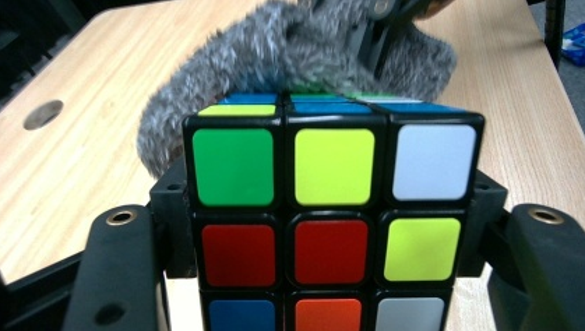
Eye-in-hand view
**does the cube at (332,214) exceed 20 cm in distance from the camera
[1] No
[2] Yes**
1

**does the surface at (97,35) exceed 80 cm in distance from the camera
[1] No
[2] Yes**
1

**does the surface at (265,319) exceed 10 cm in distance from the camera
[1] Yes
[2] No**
2

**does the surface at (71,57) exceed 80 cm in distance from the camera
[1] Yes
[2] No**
2

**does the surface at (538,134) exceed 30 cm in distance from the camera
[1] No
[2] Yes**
1

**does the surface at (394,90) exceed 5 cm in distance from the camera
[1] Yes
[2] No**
1

